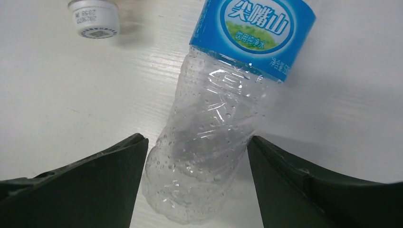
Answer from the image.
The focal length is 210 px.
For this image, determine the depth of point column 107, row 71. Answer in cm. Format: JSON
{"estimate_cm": 18.5}
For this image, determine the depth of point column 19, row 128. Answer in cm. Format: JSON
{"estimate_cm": 21.3}
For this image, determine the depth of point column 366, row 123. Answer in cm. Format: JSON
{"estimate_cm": 14.8}
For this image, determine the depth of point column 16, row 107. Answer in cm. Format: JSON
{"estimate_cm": 21.0}
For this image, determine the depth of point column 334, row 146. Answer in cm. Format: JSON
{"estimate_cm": 15.4}
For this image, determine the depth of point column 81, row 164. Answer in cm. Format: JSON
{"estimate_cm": 8.1}
